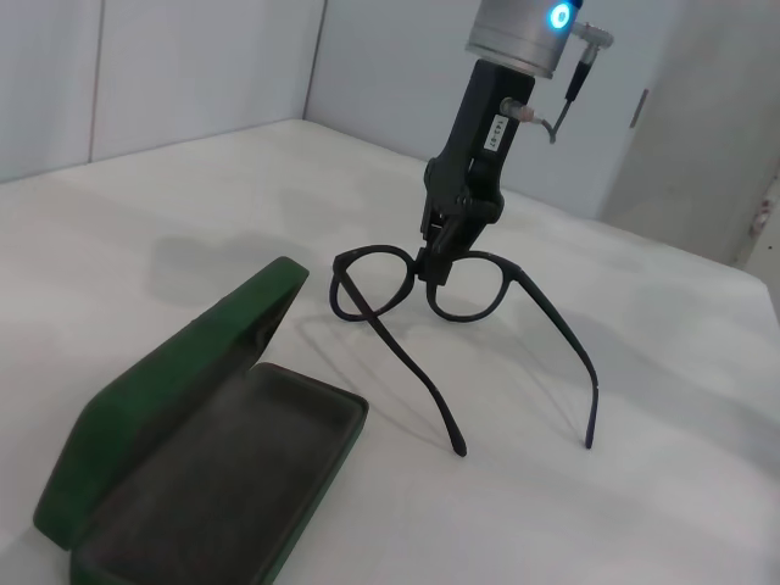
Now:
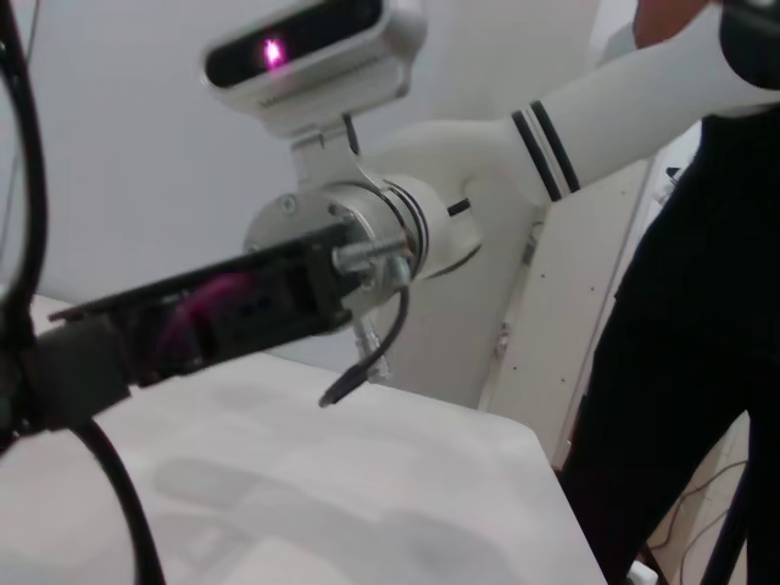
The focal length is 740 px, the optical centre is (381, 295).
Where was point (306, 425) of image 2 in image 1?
[546, 250]
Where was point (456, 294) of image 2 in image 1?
[715, 165]
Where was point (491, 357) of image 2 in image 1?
[746, 234]
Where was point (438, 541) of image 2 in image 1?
[650, 342]
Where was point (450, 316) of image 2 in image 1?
[705, 188]
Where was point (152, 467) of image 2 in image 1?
hidden
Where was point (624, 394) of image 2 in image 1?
out of view
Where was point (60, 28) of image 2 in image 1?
out of view
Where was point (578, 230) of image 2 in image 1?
out of view
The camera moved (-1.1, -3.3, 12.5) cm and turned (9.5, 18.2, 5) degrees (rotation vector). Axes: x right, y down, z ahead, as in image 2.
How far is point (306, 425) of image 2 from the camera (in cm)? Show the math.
In image 1: (546, 250)
Lens distortion: small
Without the rotation = (546, 250) rotated by (-9.5, -18.2, -5) degrees = (309, 370)
Disparity in y = 370 − 425 = -55 px
Pixels from centre = 370 − 295 = 75 px
Depth = (focal length × move down − pixels from centre × move ahead) / disparity = (740 × (-3.3) − 75 × 12.5) / (-55) = (-2442 − 937.5) / (-55) = -3379.5 / (-55) = 61.4 cm
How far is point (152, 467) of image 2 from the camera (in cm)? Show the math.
In image 1: hidden, so can't triangulate
Depth by eye ≈ 48.6 cm
